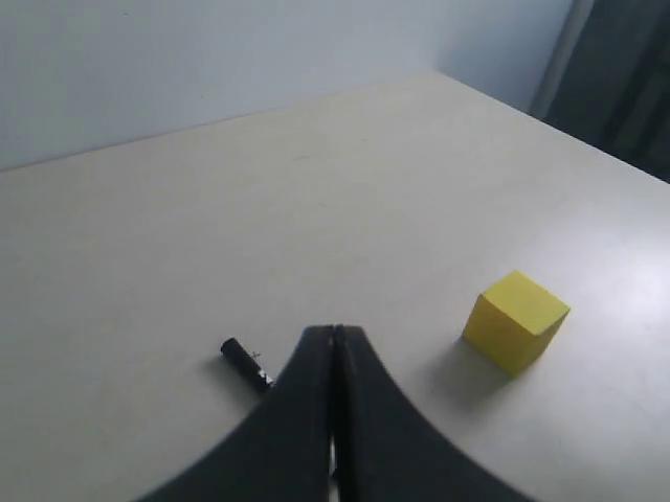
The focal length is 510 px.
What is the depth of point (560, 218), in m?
0.687
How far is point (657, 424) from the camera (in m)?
0.449
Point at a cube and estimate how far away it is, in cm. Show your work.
Location: (515, 321)
Opposite edges: (487, 358), (538, 284)
Span in the image = √((538 − 487)² + (358 − 284)²) = 90 px
Real span ≈ 8.4 cm
Distance from the camera = focal length × real span / span in the image = 510 × 8.4 / 90 = 47.6 cm
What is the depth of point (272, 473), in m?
0.063
